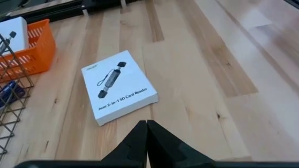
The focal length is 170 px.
The table card near 119,85 is located fourteen centimetres from the end effector's fingertips.
